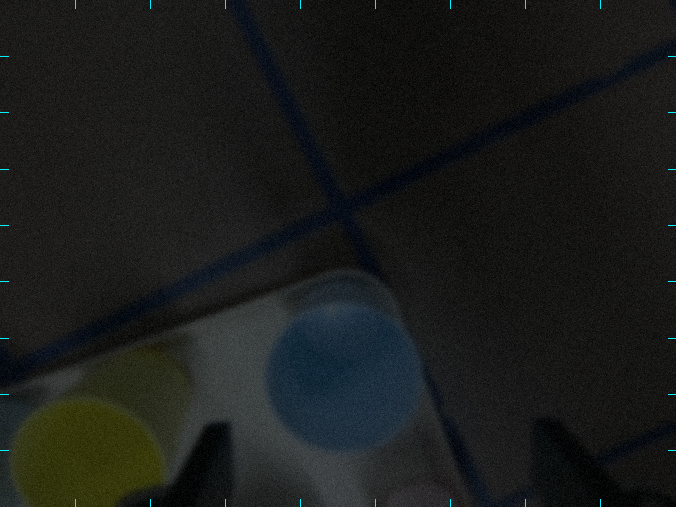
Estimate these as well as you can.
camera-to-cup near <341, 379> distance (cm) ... 30.2
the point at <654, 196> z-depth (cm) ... 31.3
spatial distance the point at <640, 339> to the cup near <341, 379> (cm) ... 20.6
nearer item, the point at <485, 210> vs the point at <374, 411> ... point at <374, 411>
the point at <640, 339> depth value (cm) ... 33.1
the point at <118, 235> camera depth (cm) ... 30.4
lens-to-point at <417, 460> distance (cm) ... 33.6
